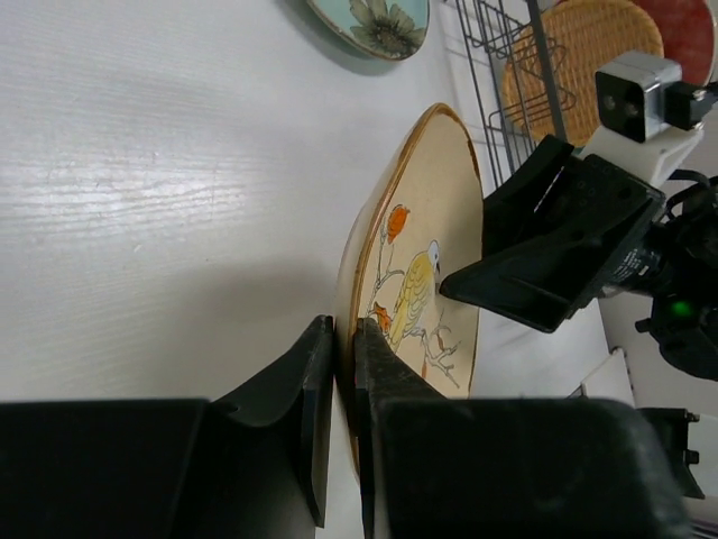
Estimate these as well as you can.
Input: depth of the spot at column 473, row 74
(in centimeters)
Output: Approx. 54.6 centimeters.
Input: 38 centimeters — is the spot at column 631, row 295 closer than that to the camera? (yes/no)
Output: No.
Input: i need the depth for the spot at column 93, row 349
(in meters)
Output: Approx. 0.218 meters.
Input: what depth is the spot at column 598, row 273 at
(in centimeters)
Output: Approx. 25.0 centimeters.
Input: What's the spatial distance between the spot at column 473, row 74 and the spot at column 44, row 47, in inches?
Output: Approx. 18.2 inches.
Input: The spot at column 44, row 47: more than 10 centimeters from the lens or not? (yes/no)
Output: Yes.
